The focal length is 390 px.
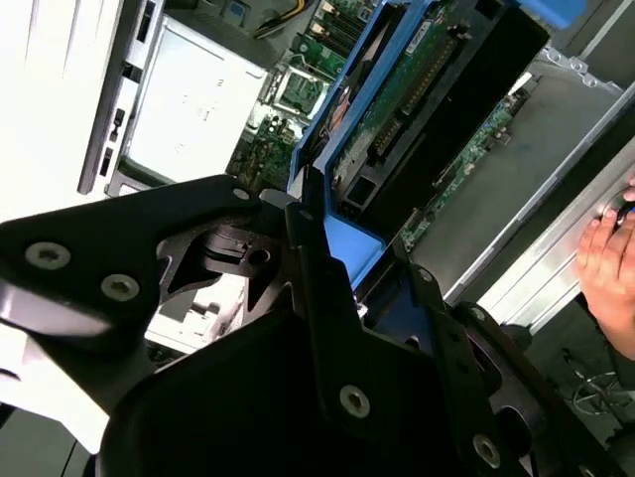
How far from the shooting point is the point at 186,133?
307 millimetres

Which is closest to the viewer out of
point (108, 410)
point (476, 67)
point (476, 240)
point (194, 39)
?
point (108, 410)

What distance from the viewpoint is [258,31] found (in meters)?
0.38

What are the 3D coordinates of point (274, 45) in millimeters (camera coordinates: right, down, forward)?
(-44, -200, 408)

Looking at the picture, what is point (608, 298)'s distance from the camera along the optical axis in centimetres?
51.6

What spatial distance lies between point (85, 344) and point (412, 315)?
81 millimetres

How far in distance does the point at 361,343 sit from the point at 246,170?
0.41m

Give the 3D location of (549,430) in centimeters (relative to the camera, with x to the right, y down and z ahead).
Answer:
(5.5, 4.5, 9.1)

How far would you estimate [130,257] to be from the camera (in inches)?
2.92

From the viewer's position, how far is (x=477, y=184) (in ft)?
1.46

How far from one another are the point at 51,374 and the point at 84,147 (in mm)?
287

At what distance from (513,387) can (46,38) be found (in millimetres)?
532

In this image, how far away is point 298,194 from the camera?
0.465 feet

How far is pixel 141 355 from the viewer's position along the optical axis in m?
0.07

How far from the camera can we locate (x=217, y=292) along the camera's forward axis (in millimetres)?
576

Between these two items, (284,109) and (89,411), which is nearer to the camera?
(89,411)

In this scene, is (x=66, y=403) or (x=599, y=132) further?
(x=599, y=132)

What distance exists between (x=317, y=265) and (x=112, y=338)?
0.152 feet

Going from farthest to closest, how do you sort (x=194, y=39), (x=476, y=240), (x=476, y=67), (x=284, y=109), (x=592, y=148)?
(x=284, y=109) > (x=476, y=240) > (x=592, y=148) > (x=194, y=39) > (x=476, y=67)

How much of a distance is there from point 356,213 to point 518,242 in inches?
10.06

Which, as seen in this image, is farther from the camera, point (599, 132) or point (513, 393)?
point (599, 132)

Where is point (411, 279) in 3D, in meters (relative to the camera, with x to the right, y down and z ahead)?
(0.030, 0.014, 0.124)

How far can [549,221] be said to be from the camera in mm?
322
